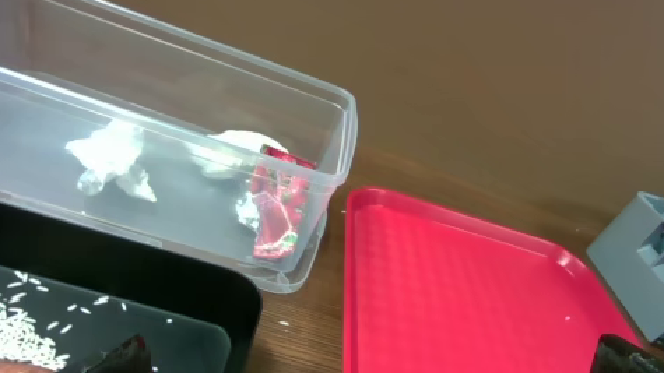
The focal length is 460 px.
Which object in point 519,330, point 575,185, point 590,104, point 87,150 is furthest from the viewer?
point 575,185

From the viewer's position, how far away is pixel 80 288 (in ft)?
0.952

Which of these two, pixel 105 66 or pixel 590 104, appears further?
pixel 590 104

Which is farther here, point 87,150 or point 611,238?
point 611,238

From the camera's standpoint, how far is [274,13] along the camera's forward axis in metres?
0.556

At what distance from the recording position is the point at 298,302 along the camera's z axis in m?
0.339

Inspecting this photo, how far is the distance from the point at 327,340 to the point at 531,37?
44.1cm

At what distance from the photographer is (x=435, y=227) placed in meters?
0.488

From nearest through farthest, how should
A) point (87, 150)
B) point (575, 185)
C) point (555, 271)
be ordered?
point (87, 150) < point (555, 271) < point (575, 185)

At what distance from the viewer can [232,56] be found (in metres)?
0.437

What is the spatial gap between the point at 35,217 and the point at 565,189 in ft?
2.038

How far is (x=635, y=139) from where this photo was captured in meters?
0.584

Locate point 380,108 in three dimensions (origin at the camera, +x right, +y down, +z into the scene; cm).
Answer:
(6.6, -10.3, 60.0)

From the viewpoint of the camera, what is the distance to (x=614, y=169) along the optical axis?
1.995ft

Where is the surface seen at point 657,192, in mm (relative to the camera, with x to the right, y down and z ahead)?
(478, 8, 619)

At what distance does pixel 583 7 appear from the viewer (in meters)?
0.515

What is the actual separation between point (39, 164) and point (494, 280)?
1.270 feet

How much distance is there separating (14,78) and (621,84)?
2.038ft

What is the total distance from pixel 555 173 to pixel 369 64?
306 millimetres

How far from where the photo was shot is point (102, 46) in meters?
0.441

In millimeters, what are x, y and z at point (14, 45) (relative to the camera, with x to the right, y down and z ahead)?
(-277, -124, 427)

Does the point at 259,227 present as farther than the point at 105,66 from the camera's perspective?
No

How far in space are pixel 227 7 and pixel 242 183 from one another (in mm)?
344
